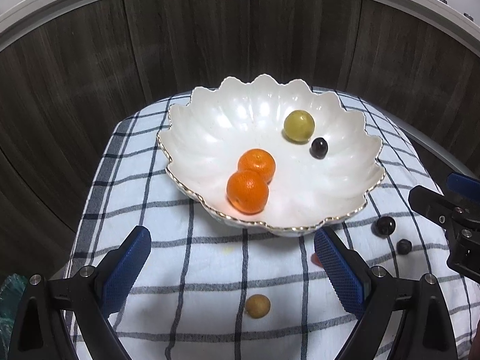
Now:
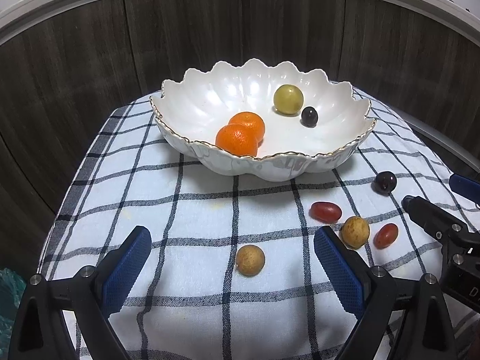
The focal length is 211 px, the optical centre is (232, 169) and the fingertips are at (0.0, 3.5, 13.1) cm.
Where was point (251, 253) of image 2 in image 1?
[259, 303]
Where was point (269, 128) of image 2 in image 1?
[279, 160]
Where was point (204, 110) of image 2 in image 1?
[213, 134]
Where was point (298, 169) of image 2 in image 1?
[306, 231]
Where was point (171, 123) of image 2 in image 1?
[180, 160]
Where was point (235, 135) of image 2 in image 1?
[247, 186]
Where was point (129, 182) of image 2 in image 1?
[141, 219]
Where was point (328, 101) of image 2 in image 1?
[339, 130]
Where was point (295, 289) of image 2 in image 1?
[293, 328]
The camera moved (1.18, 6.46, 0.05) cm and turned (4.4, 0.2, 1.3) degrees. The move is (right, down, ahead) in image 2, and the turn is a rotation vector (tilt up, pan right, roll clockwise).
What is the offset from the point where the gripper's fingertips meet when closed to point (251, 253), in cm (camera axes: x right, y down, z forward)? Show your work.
Match in image 1: (259, 303)
Lens distortion: too large to triangulate
Depth ≈ 14.1 cm
Right of the camera ≈ 1.3 cm
Down from the camera ≈ 5.9 cm
From the fingertips = (right, down, depth) - fingertips = (1.3, 5.9, 14.1) - (0.0, 3.5, 13.1) = (1.3, 2.4, 1.0) cm
Would the fingertips close on that exact spot? no
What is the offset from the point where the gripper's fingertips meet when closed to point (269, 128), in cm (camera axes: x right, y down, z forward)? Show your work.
Match in image 1: (279, 160)
Lens distortion: small
With the camera's turn undone = (279, 160) rotated by (-4.4, -0.2, -1.3) degrees = (278, 175)
Parallax in y = 175 - 128 = 47 px
Pixels from centre = 175 - 169 = 6 px
Depth = (focal length * move down - pixels from centre * move ahead) / parallax = (211 * 6.46 - 6 * 0.05) / 47 = (1363.06 - 0.3) / 47 = 1362.76 / 47 = 29.0 cm
Right of the camera ≈ 5.3 cm
Down from the camera ≈ -5.8 cm
From the fingertips = (right, down, depth) - fingertips = (5.3, -5.8, 29.0) - (0.0, 3.5, 13.1) = (5.3, -9.3, 15.9) cm
Would the fingertips close on that exact spot? no
